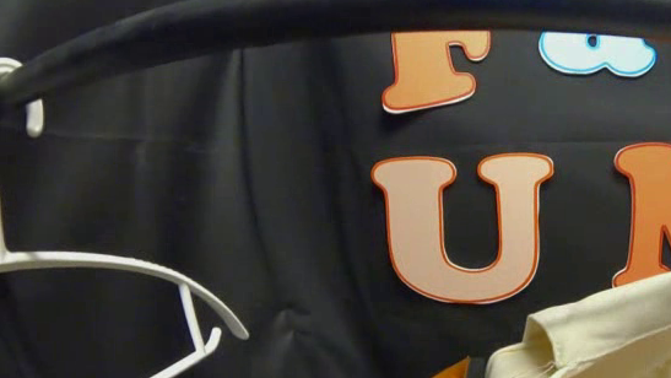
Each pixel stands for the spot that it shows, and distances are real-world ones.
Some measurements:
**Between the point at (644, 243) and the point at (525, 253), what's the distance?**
22.7 cm

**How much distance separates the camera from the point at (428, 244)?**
73.0 cm

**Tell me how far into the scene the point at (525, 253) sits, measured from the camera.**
63.4 cm

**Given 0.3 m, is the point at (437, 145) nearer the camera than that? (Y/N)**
N

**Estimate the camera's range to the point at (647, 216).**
52.7 cm

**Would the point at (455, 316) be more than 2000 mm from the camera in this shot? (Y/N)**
N

